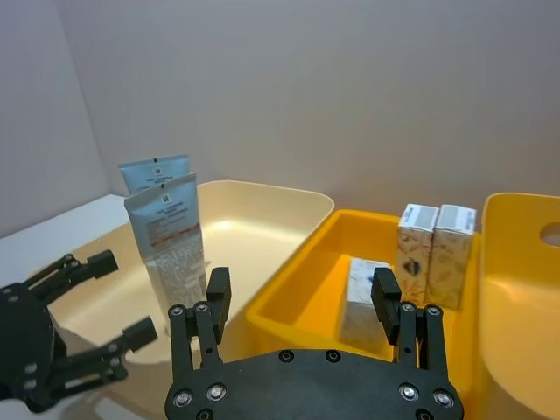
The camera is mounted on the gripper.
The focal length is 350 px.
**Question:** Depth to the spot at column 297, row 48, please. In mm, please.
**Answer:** 445 mm

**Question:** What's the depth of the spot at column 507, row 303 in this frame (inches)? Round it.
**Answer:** 15 in

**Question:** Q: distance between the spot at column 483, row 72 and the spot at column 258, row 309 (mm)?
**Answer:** 333 mm

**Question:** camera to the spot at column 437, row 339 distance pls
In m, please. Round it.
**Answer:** 0.14 m

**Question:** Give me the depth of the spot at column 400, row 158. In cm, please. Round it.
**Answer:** 44 cm

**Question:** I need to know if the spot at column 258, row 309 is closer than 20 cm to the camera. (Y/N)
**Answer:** N

